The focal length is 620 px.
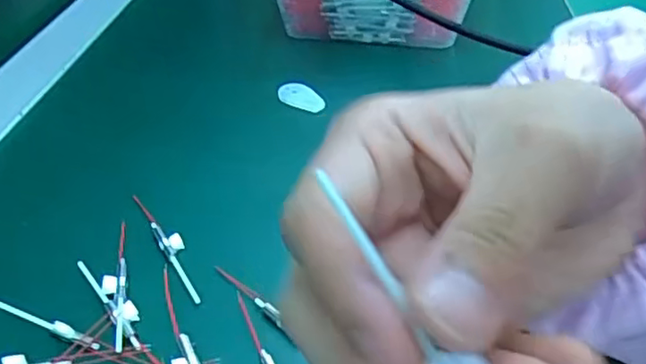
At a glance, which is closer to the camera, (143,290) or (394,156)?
(394,156)

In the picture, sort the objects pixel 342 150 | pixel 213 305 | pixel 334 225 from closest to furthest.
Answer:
pixel 334 225, pixel 342 150, pixel 213 305

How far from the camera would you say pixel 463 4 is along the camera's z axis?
18.28 inches

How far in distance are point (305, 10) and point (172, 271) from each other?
0.28 metres

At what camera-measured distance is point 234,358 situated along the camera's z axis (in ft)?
0.86

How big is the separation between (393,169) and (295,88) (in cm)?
28.8

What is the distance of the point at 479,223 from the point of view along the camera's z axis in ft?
0.39

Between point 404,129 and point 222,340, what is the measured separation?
15.5 cm

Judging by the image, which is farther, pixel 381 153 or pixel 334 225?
pixel 381 153

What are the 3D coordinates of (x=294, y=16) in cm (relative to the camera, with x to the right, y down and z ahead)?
(-2.3, -13.5, 50.5)

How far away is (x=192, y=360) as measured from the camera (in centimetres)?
25.2

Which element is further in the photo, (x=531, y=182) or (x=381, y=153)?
(x=381, y=153)

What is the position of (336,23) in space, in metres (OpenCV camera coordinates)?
(0.011, -0.125, 0.490)

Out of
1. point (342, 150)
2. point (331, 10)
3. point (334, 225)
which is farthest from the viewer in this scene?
point (331, 10)

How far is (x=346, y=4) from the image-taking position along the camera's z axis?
0.47 metres

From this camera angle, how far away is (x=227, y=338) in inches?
10.59

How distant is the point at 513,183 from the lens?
127 mm

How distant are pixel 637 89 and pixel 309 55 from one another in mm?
364

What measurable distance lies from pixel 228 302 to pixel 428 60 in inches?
11.48

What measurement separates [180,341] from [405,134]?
15.3 cm

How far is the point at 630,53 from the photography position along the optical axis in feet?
0.56

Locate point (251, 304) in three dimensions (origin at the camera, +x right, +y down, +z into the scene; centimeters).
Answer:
(-3.2, 5.6, 28.4)

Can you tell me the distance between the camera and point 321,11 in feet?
1.60
